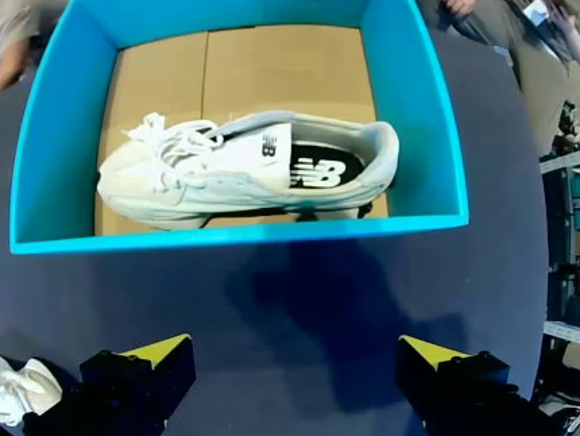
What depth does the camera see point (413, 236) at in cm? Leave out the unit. 31.3
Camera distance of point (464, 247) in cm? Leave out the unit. 31.6
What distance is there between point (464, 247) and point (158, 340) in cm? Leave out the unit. 39.4
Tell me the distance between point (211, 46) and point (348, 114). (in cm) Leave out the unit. 20.5
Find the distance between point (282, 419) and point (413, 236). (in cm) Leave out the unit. 27.4
